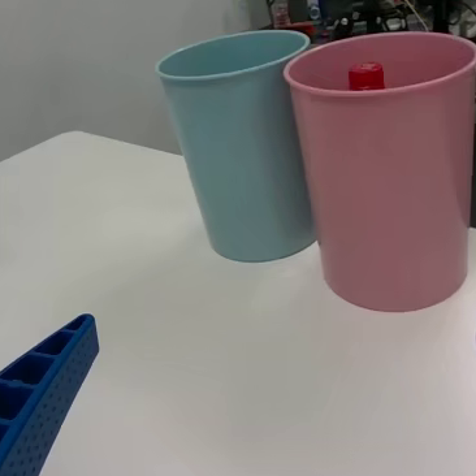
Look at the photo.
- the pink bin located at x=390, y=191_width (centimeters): 14.2
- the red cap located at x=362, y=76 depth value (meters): 0.446
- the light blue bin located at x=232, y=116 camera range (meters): 0.489
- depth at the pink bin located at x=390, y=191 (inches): 16.2
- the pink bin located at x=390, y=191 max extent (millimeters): 268
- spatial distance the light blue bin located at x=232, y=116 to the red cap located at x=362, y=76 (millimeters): 129
